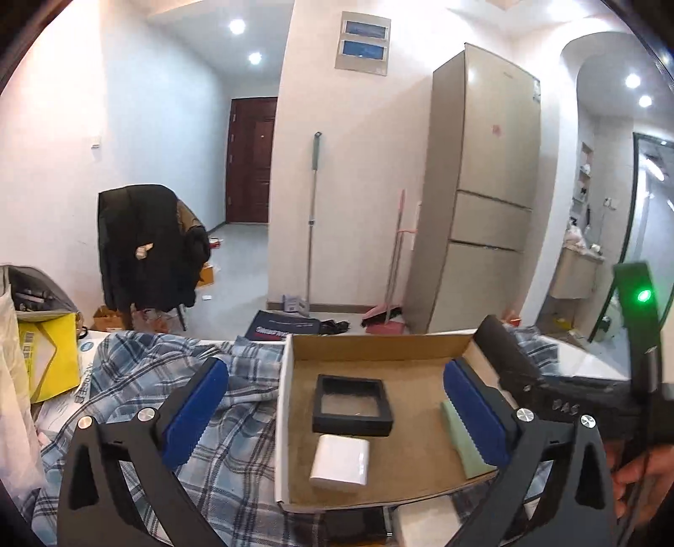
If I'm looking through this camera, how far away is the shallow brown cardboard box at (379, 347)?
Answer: Approx. 11.5 in
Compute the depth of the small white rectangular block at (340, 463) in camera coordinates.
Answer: Approx. 6.3 in
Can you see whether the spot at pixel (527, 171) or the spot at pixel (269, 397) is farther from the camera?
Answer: The spot at pixel (527, 171)
